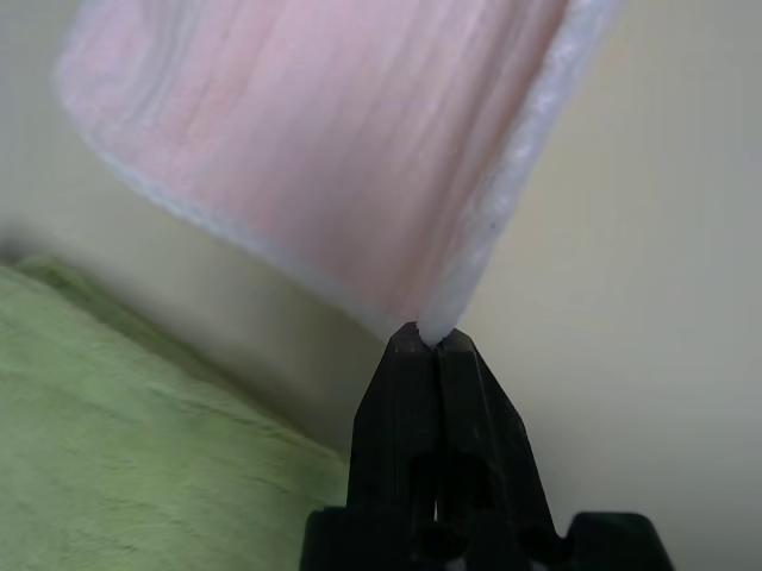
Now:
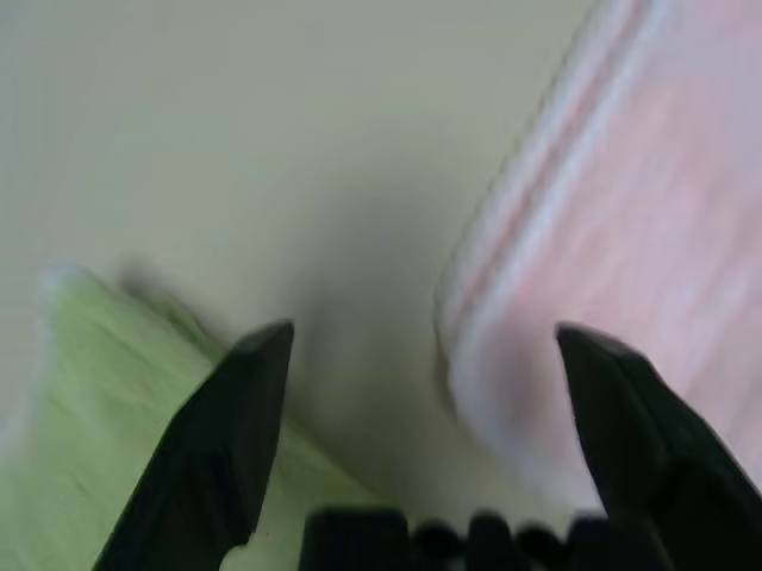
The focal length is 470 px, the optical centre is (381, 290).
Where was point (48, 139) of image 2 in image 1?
out of view
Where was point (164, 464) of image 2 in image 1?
on the gripper
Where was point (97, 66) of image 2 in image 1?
out of view
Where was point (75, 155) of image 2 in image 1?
out of view
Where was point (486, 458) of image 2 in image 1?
hidden
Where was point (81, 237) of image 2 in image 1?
out of view
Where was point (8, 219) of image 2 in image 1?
out of view
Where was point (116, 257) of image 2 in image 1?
out of view
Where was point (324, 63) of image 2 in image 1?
out of view
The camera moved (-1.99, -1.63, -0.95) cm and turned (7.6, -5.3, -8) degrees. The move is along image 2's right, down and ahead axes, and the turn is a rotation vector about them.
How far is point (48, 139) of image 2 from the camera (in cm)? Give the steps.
Match in image 1: out of view, so can't triangulate
Depth by eye ≈ 27.2 cm
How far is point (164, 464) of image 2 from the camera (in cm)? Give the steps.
Match in image 1: it moves with the camera, so can't triangulate
Depth by eye ≈ 7.4 cm
